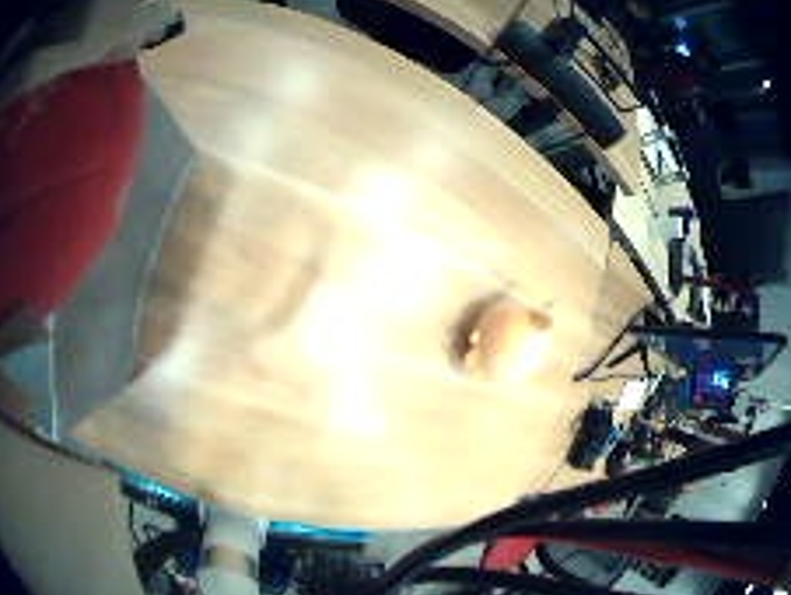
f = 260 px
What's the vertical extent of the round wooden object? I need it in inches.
Its top is 3.9 inches up.

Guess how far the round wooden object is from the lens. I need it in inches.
I'd say 12.7 inches.

